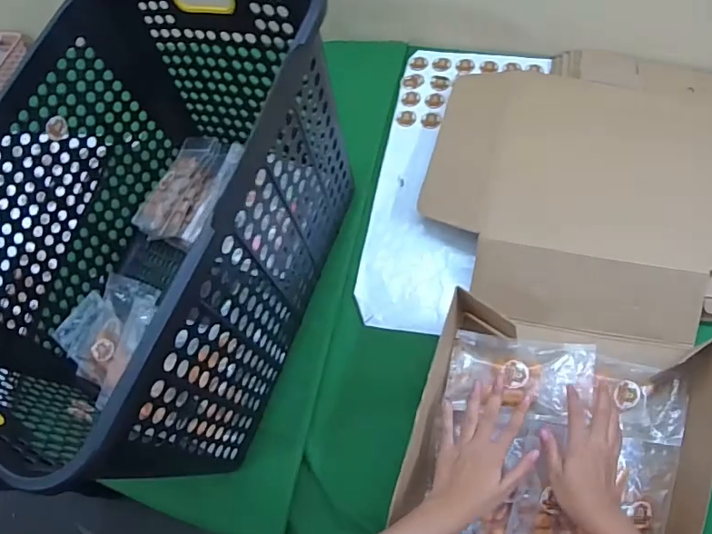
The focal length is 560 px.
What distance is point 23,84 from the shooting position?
24.34 inches

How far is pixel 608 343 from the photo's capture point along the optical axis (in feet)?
2.07

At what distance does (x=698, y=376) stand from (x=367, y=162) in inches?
21.78

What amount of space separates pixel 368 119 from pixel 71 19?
486mm

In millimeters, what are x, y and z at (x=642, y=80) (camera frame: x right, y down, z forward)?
(449, -286, 756)

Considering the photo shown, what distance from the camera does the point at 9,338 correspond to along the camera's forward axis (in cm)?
67.2

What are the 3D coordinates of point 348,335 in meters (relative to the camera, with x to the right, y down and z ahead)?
(-0.010, 0.089, 0.726)

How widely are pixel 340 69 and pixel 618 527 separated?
2.651ft

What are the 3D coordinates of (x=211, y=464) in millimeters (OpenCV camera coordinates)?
(-186, 252, 659)

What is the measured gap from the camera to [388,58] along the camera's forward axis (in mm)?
910

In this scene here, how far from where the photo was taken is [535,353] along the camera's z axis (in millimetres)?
636

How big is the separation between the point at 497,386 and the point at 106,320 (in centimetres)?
56.9

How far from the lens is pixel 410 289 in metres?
0.73

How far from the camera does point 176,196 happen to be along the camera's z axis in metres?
0.80

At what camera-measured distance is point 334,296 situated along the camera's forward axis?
2.424 ft

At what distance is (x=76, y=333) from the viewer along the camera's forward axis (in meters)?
0.76
